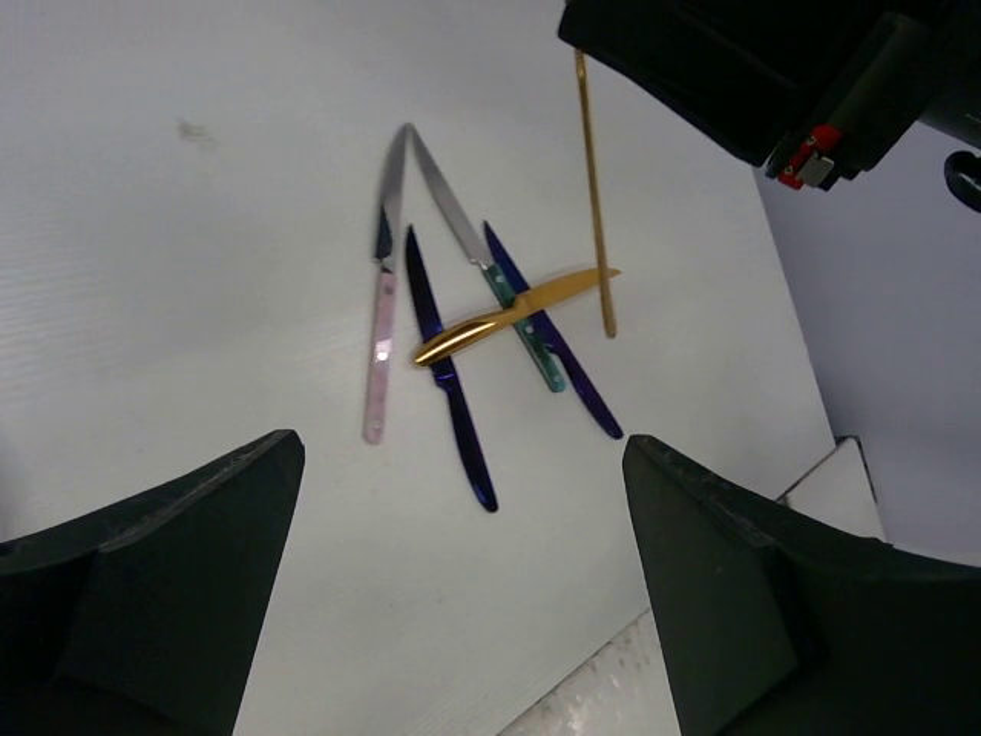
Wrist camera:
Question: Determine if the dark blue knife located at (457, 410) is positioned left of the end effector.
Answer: yes

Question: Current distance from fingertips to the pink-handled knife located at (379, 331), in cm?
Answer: ~26.2 cm

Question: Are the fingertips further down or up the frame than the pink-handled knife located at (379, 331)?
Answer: down

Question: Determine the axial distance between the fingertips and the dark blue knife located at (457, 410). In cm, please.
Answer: ~17.1 cm

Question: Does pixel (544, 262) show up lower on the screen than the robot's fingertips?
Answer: no

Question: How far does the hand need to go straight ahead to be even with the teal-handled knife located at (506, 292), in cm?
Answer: ~26.3 cm

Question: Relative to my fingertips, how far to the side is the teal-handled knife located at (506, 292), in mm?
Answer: right: 21 mm

